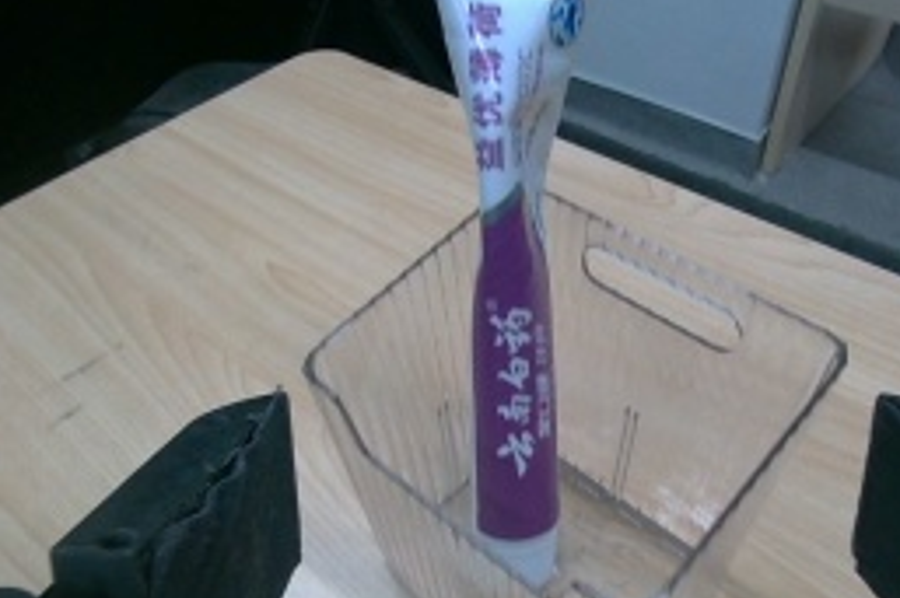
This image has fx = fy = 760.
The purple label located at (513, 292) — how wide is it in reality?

2.2 centimetres.

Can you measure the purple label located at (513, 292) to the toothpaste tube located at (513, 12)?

6.8 centimetres.

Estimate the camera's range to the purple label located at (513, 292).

20.5 centimetres.

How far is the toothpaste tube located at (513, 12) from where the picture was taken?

17.4 centimetres.

